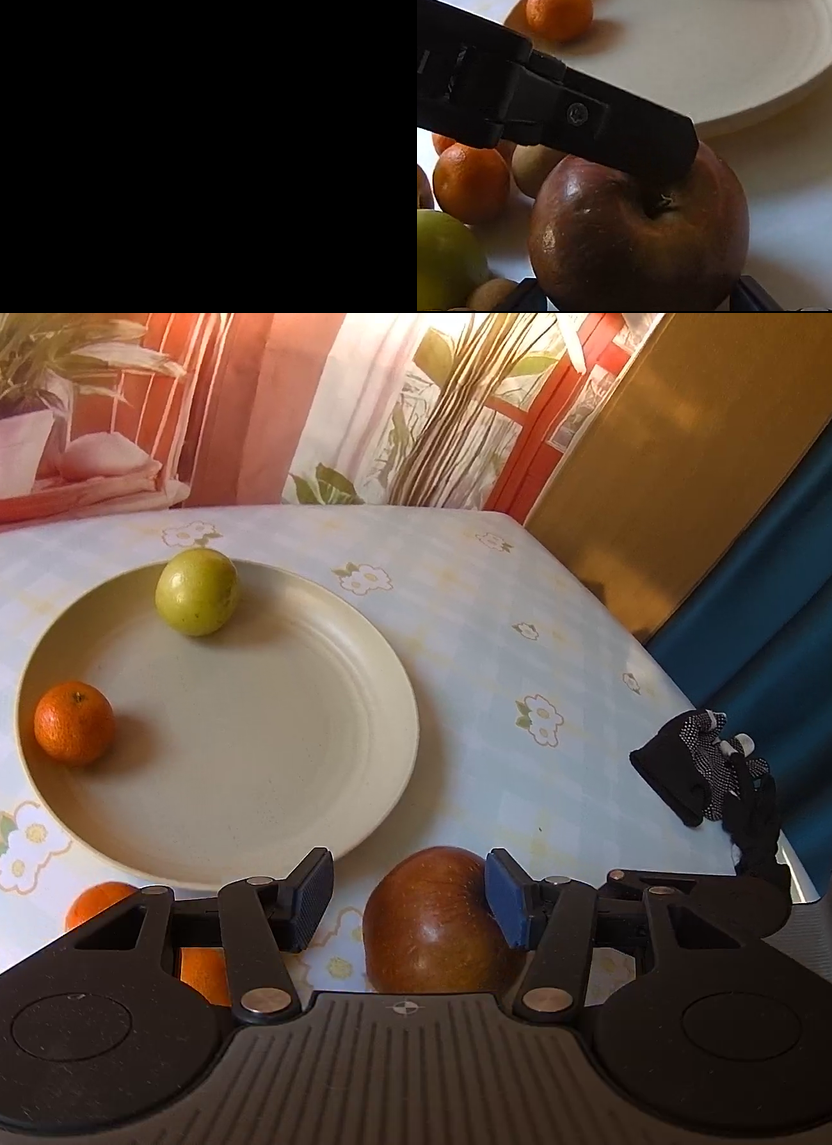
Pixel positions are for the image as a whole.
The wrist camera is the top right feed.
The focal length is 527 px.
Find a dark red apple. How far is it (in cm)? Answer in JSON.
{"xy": [638, 249], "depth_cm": 11.7}
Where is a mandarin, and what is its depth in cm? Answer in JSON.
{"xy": [471, 183], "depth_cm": 20.5}
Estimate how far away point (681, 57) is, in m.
0.261
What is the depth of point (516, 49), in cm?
8.0
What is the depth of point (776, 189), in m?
0.199
